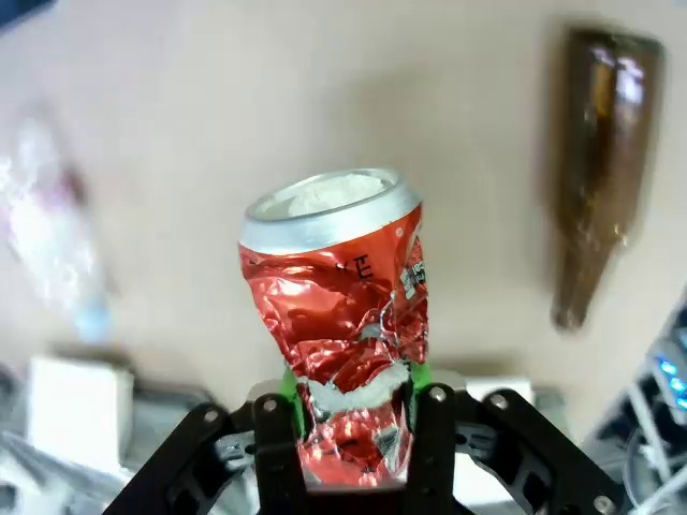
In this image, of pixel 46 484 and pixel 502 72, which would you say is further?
pixel 46 484

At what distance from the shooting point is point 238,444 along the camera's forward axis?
0.102m

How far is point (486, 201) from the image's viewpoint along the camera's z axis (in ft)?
0.730

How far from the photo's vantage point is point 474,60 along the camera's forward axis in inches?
6.80

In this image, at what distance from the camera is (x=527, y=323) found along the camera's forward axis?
0.928 feet

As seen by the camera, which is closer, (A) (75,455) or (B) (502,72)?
(B) (502,72)

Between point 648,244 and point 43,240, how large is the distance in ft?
1.387

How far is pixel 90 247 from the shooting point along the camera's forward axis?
24.1 cm

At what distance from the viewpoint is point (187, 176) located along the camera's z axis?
0.721 ft

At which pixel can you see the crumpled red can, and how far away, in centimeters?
(332,311), 10.8 centimeters

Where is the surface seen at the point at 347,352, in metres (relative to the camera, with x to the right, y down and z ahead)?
(0.001, 0.025, 0.112)

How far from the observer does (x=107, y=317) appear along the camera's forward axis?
30.1 cm

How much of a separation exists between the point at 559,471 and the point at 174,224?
245mm

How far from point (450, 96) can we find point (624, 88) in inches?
3.56

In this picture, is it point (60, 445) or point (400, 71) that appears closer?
point (400, 71)

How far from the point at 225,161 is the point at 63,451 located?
0.326m

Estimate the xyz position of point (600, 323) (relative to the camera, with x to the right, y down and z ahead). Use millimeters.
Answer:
(219, 49, 282)

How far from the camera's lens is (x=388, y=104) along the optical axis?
191 millimetres
